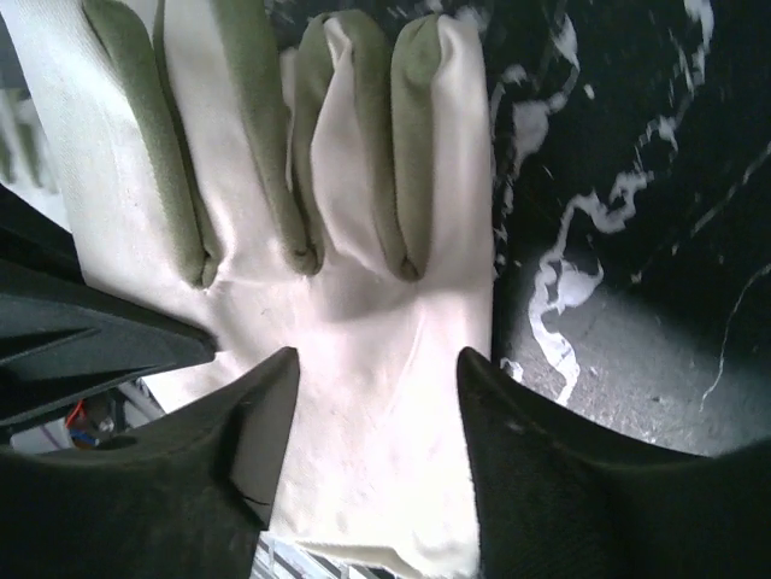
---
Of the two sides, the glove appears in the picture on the left.
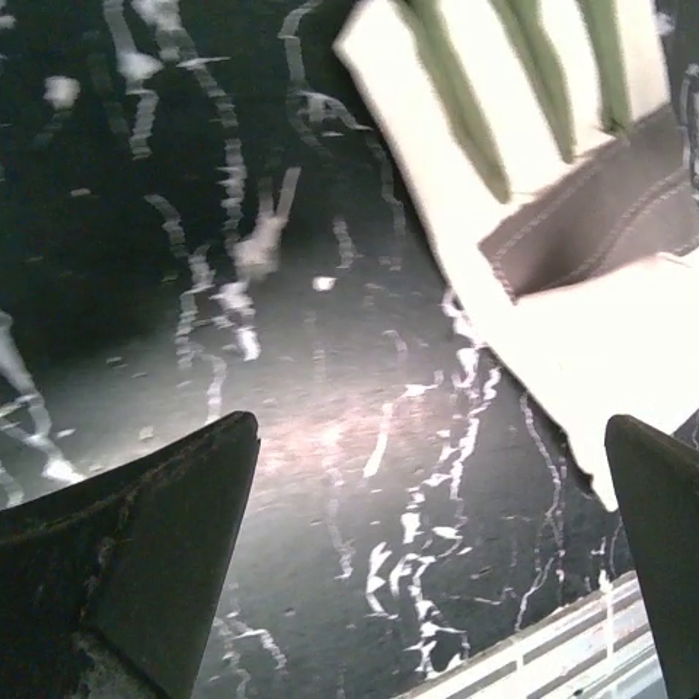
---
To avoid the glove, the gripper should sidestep left.
